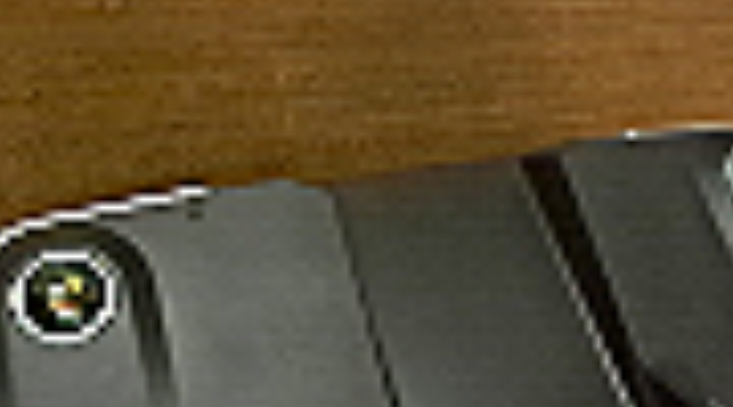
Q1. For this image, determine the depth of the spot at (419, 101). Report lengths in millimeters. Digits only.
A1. 699

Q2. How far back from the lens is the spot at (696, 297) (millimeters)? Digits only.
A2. 554

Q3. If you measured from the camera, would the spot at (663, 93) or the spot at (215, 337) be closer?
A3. spot at (215, 337)

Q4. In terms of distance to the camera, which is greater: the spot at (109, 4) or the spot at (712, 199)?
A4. spot at (109, 4)

